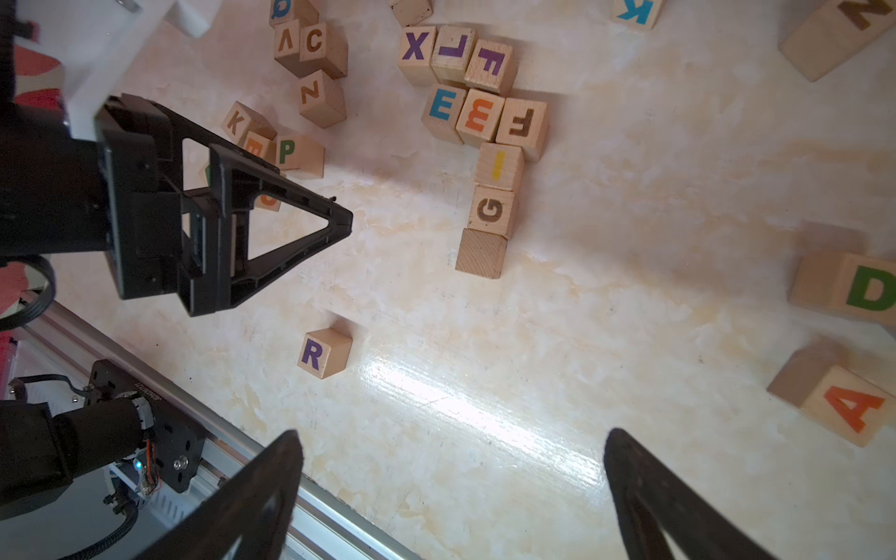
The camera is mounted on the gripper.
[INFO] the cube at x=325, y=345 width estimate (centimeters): 4.0
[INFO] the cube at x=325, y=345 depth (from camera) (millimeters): 264
